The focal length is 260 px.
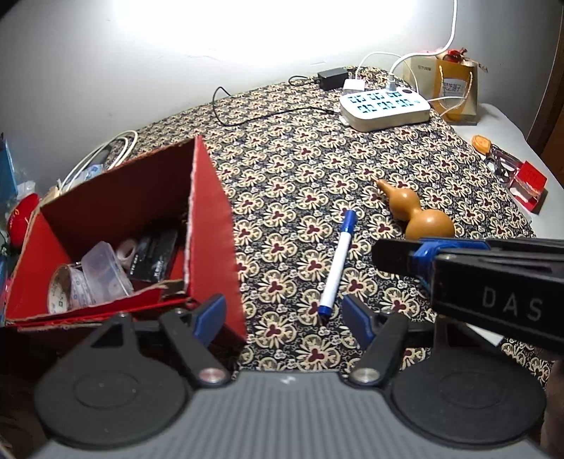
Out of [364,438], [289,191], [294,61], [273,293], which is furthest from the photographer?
[294,61]

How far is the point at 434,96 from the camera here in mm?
530

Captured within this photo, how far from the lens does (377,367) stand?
2.46 inches

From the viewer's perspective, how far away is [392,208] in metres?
0.30

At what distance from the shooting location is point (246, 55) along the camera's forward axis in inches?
20.00

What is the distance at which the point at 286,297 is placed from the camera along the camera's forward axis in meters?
0.28

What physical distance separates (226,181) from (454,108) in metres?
0.63

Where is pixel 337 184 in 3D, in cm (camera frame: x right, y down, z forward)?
(6.4, -7.0, 35.6)

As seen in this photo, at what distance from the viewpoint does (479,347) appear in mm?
63

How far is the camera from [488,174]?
0.33 metres

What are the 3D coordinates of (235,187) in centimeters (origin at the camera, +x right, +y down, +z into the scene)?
(-8.3, -7.0, 38.0)

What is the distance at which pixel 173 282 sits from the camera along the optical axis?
158 millimetres

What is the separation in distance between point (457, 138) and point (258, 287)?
415 mm

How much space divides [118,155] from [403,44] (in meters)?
0.79

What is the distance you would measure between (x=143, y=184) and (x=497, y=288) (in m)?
0.34

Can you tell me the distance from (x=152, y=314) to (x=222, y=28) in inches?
23.42

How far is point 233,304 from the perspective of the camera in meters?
0.24

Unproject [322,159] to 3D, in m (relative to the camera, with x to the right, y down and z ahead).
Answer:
(0.048, -0.116, 0.389)

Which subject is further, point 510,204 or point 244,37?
point 244,37

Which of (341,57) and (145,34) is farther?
(341,57)

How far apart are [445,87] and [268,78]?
1.479ft

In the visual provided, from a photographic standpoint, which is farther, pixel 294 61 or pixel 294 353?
pixel 294 61

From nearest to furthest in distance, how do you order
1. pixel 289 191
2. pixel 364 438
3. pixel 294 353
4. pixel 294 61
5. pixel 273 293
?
pixel 364 438, pixel 294 353, pixel 273 293, pixel 289 191, pixel 294 61
